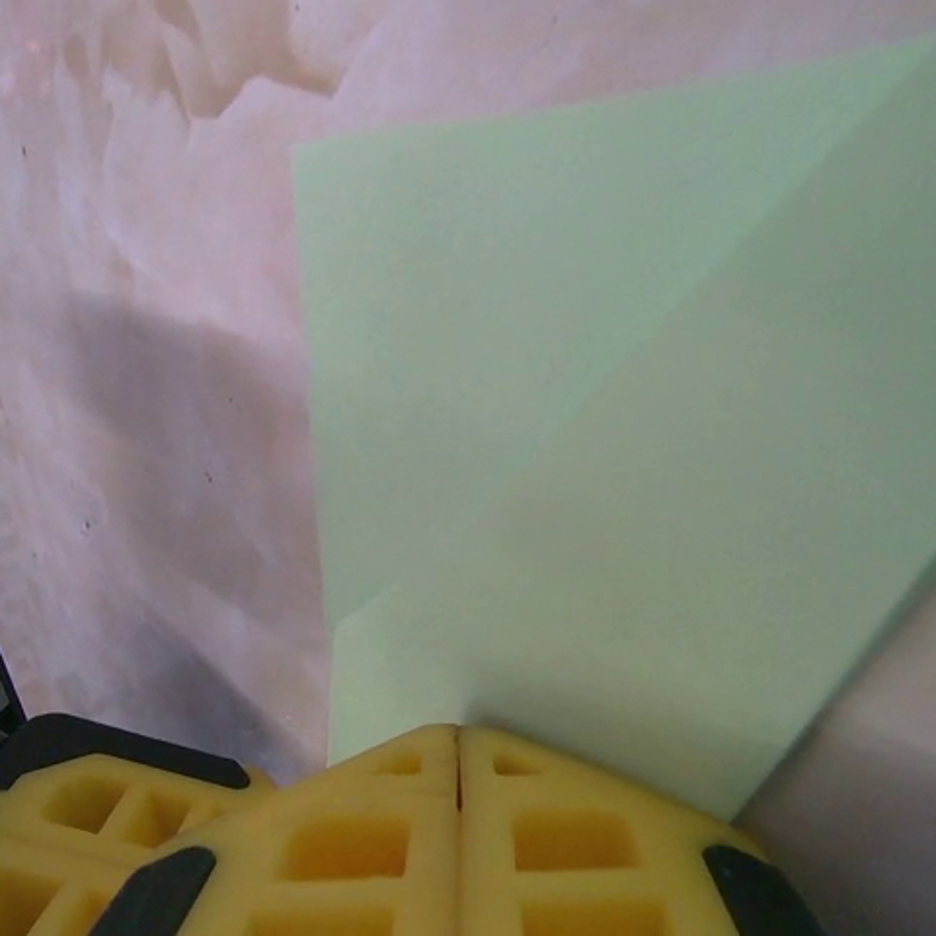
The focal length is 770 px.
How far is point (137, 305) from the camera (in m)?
0.136
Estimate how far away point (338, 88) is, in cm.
8.6
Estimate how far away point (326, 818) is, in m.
0.070
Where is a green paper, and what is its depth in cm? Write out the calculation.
Position in the image: (720, 506)
Edge pixels: (685, 92), (731, 814)
Span in the image = √((731 - 685)² + (814 - 92)²) = 723 px
True span ≈ 6.2 cm
Distance = focal length × true span / span in the image = 770 × 6.2 / 723 = 6.6 cm
